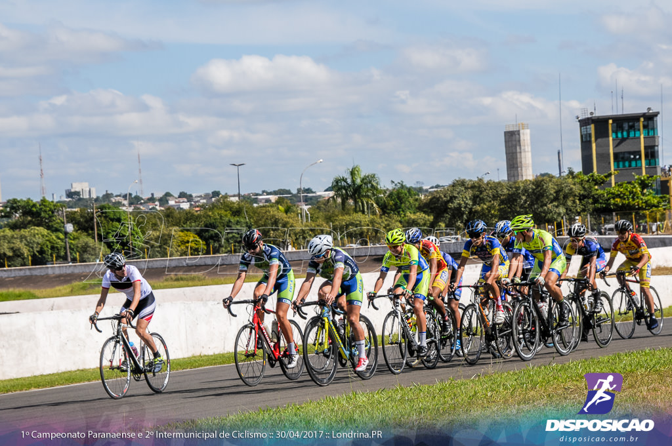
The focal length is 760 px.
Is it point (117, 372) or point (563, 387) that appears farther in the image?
point (117, 372)

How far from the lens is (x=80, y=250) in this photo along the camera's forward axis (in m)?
69.3

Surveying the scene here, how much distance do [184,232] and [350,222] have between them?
42.6 feet

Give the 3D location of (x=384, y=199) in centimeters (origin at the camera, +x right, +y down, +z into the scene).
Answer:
(495, -246, 7794)

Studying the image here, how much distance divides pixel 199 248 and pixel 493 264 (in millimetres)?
47602

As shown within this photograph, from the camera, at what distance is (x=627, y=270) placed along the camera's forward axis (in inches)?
576

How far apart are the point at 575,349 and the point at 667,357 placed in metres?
3.13

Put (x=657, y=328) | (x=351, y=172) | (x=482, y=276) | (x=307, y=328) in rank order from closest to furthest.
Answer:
(x=307, y=328) < (x=482, y=276) < (x=657, y=328) < (x=351, y=172)

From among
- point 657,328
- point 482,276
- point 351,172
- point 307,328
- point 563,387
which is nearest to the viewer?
point 563,387

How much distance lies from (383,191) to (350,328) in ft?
211

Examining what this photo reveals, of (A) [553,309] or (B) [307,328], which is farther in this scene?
(A) [553,309]

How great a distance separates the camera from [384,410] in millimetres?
7672

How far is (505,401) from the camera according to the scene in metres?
7.83

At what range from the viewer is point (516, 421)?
270 inches

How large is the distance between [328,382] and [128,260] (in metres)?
43.4

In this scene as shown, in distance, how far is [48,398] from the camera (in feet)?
37.3

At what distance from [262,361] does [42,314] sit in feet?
21.7

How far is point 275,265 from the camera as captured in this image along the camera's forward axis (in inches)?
423

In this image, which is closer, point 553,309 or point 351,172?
point 553,309

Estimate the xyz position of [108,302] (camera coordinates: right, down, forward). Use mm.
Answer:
(-8543, 2996, 28516)

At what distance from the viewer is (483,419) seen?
6988 mm

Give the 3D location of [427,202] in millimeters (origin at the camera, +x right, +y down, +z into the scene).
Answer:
(9122, -2060, 75625)

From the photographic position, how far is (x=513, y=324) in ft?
38.7
